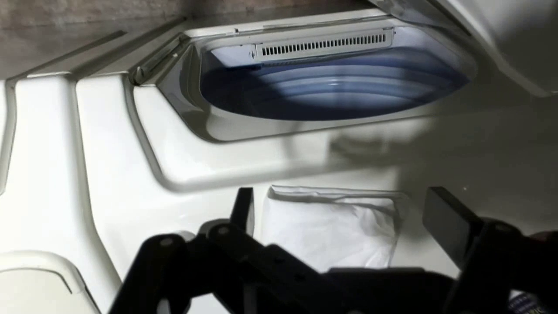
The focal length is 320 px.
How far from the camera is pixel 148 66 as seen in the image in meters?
0.45

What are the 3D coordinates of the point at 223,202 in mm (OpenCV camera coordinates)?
(-68, 52, 380)

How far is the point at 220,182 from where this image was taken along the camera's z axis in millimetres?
385

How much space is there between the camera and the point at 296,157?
39.2 cm

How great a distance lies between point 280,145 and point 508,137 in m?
0.28

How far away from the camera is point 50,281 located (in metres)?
0.40

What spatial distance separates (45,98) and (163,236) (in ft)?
1.14

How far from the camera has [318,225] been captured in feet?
1.22

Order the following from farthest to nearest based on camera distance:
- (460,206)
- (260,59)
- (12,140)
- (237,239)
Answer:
(260,59) → (12,140) → (460,206) → (237,239)

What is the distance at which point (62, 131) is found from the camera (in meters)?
0.36

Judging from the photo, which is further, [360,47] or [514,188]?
[360,47]

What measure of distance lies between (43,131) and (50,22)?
99.6 cm

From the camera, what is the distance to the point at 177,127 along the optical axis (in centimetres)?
37.7

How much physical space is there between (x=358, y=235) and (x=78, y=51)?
506 millimetres

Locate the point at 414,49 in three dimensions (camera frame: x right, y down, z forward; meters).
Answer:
(0.328, -0.272, 0.789)

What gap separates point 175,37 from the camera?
669mm

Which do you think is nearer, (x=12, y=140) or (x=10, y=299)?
(x=12, y=140)

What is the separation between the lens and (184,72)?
521 millimetres

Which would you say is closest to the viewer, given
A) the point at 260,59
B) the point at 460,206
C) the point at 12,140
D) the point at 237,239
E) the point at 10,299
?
the point at 237,239

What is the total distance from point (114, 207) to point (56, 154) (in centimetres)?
8.6

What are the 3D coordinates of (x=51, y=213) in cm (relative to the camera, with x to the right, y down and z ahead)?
(-25.7, 6.1, 35.9)

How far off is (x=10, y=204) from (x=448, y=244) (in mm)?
431
